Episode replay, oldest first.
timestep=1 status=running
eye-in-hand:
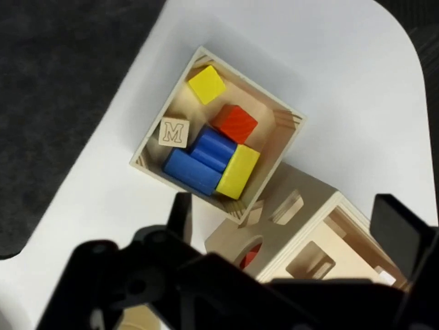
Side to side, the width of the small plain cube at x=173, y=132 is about 3 centimetres.
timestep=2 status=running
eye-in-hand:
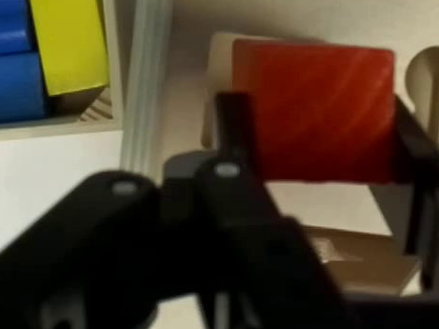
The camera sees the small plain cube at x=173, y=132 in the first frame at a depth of 35 centimetres.
